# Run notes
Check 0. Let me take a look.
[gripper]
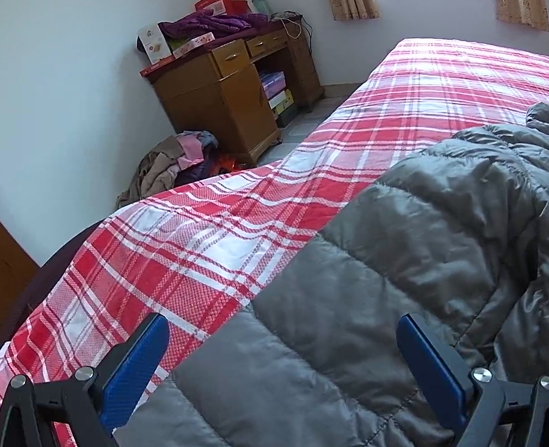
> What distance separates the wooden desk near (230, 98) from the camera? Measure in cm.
138.0
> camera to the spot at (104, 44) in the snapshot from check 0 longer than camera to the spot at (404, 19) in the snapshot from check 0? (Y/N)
N
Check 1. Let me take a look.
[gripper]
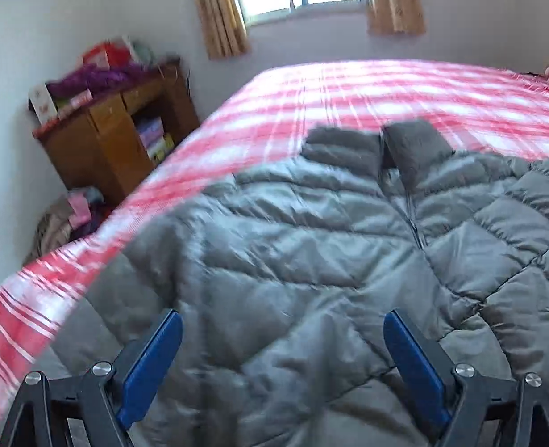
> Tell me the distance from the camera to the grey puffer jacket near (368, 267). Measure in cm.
20.4
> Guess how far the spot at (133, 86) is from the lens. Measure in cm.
147.9
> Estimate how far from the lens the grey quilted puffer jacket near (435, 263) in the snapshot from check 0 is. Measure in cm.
14.7
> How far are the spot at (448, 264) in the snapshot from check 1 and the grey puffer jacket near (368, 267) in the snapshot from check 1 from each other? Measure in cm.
7.4
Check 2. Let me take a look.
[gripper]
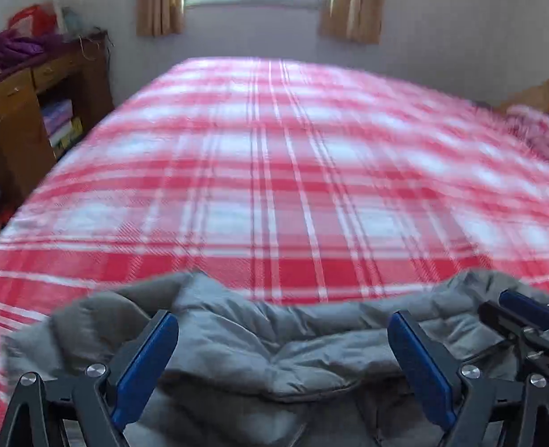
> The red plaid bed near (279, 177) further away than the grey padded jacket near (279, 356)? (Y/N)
Y
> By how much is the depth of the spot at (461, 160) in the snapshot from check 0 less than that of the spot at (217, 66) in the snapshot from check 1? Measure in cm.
183.2
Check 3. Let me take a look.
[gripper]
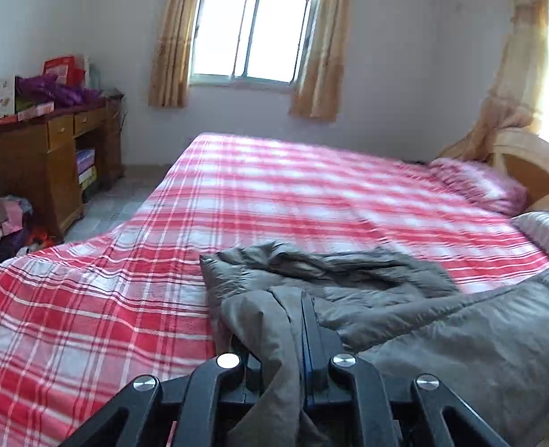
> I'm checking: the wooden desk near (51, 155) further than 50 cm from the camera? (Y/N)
Y
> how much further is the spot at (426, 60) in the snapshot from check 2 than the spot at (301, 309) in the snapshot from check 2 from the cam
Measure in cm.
138.6
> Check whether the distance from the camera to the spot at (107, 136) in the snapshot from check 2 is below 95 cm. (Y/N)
Y
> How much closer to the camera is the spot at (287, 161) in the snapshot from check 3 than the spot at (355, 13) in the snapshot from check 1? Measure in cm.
28.4
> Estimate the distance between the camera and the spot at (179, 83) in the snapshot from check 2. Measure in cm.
69.6
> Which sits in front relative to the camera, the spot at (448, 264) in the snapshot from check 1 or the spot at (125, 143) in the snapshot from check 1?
spot at (448, 264) in the snapshot from check 1
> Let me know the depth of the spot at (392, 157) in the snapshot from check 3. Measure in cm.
262.0
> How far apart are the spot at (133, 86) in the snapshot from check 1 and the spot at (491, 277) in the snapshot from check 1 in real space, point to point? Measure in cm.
196.8
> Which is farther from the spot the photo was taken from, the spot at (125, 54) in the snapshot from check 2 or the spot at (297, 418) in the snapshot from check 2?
spot at (125, 54) in the snapshot from check 2
